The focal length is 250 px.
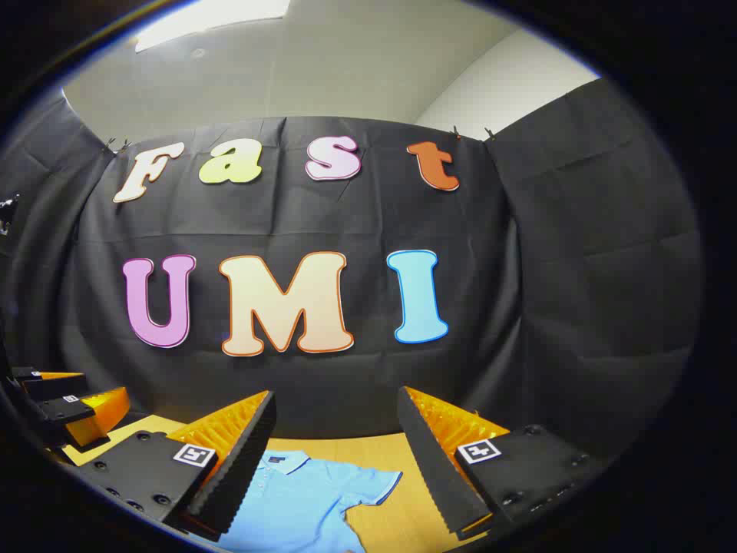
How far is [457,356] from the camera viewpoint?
0.70 metres

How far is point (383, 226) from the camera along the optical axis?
2.518 feet

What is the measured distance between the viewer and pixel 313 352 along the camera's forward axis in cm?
60.8

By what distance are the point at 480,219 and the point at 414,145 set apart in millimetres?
474

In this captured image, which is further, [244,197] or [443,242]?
[443,242]

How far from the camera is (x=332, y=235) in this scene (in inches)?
28.28

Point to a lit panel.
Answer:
(216, 17)

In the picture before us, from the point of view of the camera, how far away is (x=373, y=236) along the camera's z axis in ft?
2.46

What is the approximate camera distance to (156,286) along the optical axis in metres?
0.49

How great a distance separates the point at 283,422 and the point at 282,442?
0.247 feet

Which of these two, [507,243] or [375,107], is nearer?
[507,243]

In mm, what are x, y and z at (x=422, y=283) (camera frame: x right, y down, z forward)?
(164, 22, 730)

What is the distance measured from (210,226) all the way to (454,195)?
34.50 inches

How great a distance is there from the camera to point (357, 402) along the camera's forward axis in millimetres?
611

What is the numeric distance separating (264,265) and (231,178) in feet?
1.20

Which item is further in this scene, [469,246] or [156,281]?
[469,246]

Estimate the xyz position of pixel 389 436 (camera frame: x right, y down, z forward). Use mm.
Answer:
(80, 530, 577)

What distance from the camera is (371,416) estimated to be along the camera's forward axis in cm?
61.3
